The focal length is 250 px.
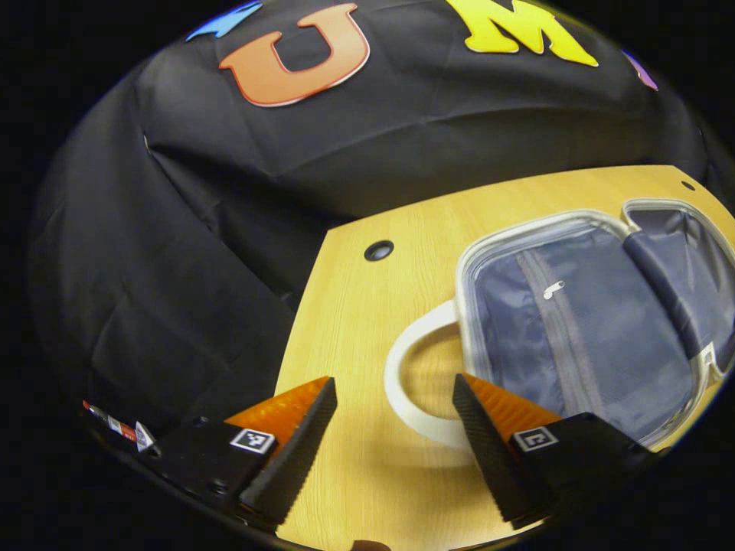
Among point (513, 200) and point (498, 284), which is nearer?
point (498, 284)

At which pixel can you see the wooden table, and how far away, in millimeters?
(347, 321), 317 millimeters

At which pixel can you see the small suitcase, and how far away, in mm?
(585, 321), 138 mm

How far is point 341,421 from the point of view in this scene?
0.21 meters

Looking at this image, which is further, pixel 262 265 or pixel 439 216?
pixel 262 265

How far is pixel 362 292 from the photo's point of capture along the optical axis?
1.136 feet

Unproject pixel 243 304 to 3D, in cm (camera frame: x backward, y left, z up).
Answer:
(-47.8, 27.4, -7.1)

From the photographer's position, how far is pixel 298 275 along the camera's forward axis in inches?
24.65

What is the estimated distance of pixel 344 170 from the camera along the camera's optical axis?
428 millimetres

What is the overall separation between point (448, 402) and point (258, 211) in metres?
0.54

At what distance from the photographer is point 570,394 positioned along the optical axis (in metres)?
0.11

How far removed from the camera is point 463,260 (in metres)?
0.22

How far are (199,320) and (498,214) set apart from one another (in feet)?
1.94

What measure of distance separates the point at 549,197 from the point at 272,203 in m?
0.56

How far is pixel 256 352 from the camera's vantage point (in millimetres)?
473

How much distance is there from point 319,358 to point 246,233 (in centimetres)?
39.7

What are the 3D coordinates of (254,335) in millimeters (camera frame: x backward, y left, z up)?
(-482, 253, -147)

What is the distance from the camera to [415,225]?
1.372 feet

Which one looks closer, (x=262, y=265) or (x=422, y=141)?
(x=422, y=141)
